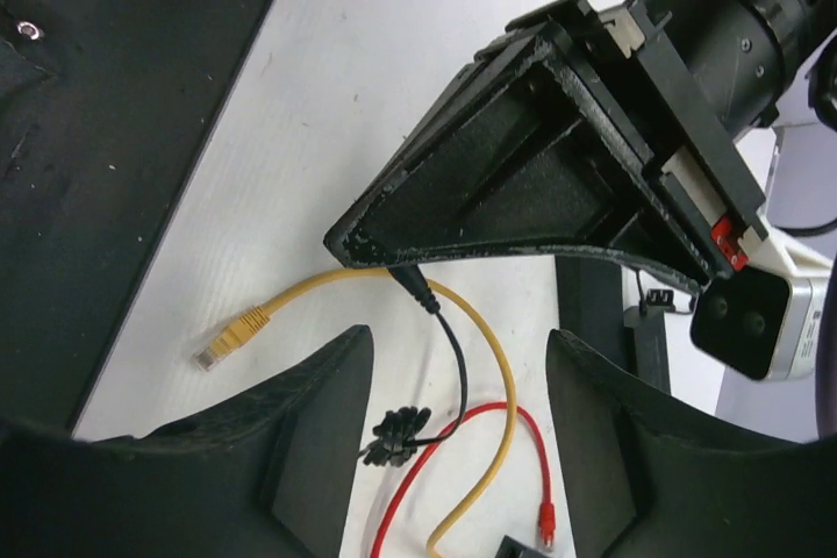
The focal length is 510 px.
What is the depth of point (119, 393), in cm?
24.3
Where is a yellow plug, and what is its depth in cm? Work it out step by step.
Location: (248, 324)
Opposite edges: (200, 366), (263, 310)
Apparent size = sqrt((263 - 200)^2 + (366 - 310)^2) = 84 px
True size: about 4.2 cm
Distance = focal length * true size / apparent size = 510 * 4.2 / 84 = 25.5 cm
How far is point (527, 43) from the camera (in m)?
0.130
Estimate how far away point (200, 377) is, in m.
0.266
